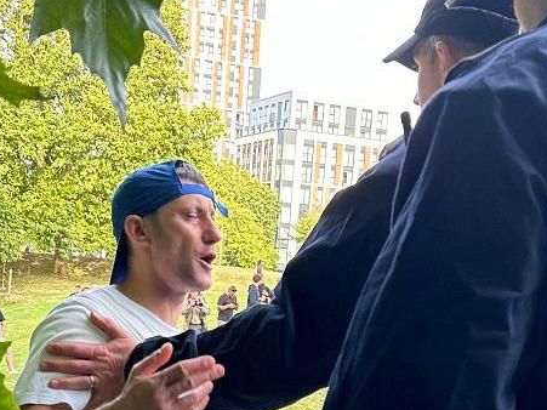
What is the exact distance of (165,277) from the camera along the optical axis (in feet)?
4.98

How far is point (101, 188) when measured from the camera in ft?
34.9

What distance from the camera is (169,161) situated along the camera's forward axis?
1.67 meters

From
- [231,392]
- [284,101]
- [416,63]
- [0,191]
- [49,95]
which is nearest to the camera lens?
[49,95]

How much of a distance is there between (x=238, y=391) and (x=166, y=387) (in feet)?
0.26

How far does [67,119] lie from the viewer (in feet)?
34.2

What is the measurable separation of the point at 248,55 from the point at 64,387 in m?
16.4

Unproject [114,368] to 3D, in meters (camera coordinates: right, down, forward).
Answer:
(-0.20, 0.21, 1.19)

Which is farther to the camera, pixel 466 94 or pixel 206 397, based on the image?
pixel 206 397

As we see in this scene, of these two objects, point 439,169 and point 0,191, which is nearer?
point 439,169

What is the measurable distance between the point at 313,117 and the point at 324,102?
25 cm

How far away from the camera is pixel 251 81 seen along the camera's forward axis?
17828 mm

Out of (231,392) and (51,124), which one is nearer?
(231,392)

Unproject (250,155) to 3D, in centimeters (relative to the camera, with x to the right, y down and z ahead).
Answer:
(-41, -88, 1683)

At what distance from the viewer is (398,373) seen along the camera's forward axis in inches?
19.7

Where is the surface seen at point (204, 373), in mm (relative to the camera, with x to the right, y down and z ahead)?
(-73, 178, 989)

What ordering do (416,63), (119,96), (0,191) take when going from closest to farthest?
1. (119,96)
2. (416,63)
3. (0,191)

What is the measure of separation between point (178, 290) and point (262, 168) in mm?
14914

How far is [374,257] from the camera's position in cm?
83

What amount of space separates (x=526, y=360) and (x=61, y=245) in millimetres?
11192

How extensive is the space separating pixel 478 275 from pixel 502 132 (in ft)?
0.27

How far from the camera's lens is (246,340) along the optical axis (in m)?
0.95

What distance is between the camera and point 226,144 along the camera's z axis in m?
16.7
